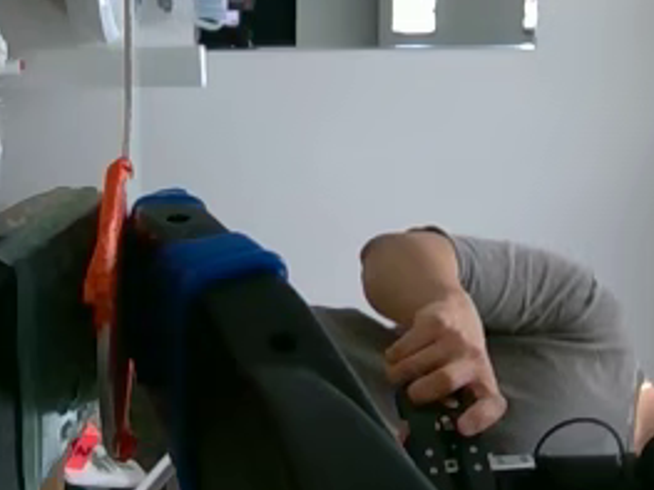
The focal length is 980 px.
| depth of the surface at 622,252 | 2.7 metres |
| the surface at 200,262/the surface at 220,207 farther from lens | the surface at 220,207 |
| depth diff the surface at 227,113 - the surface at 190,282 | 2.4 metres |
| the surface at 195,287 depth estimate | 0.1 metres |
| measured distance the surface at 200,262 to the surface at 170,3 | 2.4 metres |
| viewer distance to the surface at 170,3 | 2.4 metres |
